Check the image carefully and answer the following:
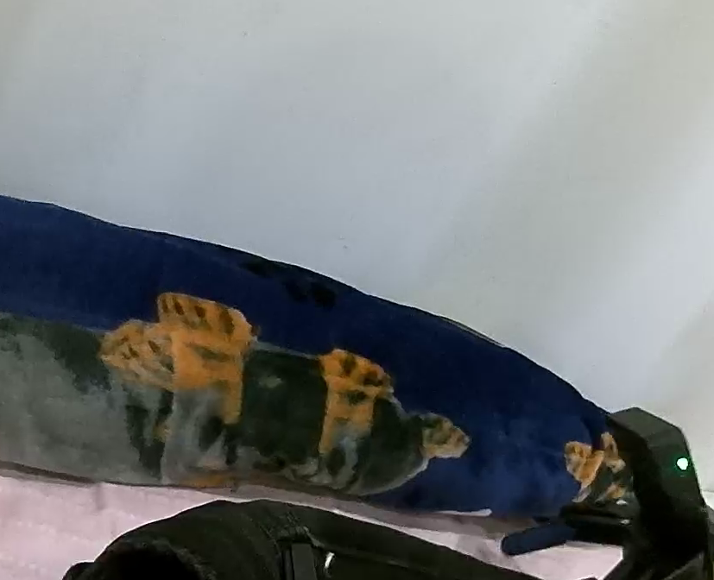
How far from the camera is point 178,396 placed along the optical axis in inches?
9.35

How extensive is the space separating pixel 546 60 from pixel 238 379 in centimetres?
33.0

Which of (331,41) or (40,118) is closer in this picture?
(40,118)

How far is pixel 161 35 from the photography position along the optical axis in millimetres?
290

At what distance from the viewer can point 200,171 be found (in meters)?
0.34

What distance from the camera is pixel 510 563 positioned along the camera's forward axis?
0.42 meters

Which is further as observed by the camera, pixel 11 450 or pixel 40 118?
pixel 40 118

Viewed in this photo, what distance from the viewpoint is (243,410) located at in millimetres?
256

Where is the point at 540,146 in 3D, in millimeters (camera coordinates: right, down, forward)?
(152, -123, 410)

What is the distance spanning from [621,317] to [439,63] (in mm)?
349

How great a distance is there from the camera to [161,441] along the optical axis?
0.789 ft

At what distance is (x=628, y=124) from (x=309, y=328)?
0.35 meters

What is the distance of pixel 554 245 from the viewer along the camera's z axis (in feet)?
1.53

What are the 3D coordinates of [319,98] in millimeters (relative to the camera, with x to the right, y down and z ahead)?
(-21, -130, 344)

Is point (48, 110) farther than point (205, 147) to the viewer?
No

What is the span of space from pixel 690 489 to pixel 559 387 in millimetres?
176

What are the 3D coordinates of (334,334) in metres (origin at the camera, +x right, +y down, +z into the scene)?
(-0.013, 0.026, 0.305)

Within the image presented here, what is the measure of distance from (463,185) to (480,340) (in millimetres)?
121

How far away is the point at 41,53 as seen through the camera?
26.6 centimetres

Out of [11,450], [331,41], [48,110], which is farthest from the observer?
[331,41]

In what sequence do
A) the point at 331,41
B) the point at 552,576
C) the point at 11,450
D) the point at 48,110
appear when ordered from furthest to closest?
1. the point at 552,576
2. the point at 331,41
3. the point at 48,110
4. the point at 11,450

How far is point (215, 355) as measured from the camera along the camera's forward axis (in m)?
0.25

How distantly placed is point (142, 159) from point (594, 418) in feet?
1.44
